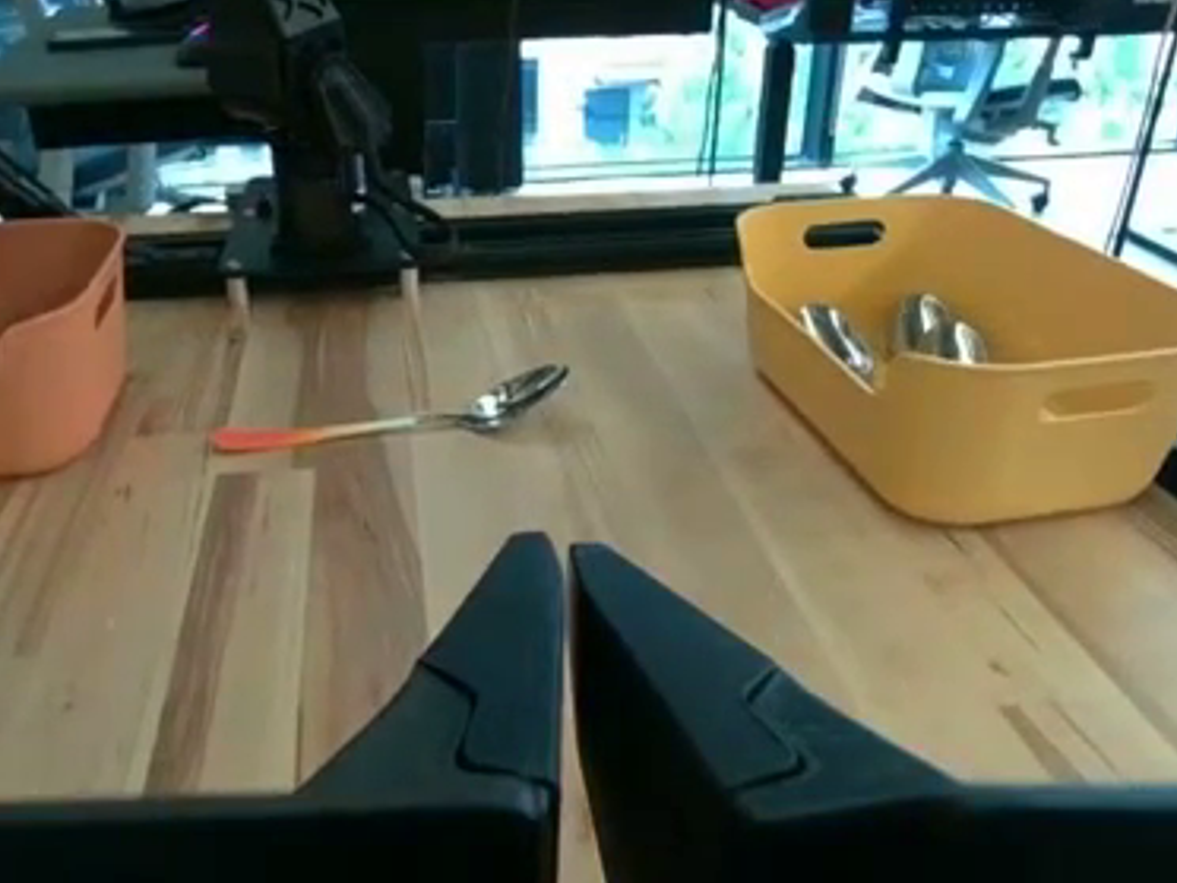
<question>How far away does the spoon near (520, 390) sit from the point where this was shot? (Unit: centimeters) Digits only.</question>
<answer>50.4</answer>
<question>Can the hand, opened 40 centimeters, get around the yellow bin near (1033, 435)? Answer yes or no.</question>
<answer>yes</answer>
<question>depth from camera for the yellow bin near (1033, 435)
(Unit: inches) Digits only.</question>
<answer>15.1</answer>
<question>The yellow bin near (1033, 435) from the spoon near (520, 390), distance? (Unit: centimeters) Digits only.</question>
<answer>22.5</answer>
